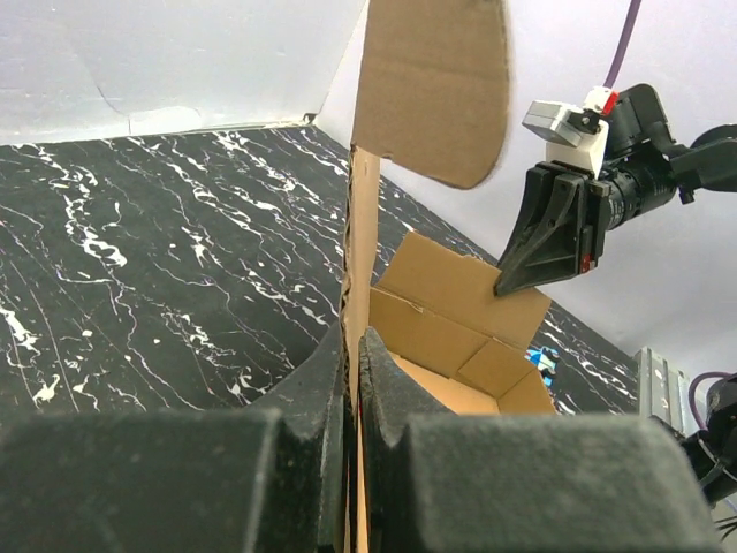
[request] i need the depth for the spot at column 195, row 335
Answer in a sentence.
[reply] From the viewpoint of this photo, the spot at column 195, row 335 is 377 mm away.
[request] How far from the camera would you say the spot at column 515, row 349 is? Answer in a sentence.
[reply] By my estimate, the spot at column 515, row 349 is 462 mm from the camera.
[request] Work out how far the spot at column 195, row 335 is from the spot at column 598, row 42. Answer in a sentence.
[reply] The spot at column 598, row 42 lies at a distance from the spot at column 195, row 335 of about 686 mm.
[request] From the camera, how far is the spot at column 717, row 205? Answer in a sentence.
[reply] The photo places the spot at column 717, row 205 at a depth of 640 mm.
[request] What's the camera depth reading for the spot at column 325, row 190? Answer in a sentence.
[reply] The spot at column 325, row 190 is at a depth of 688 mm.
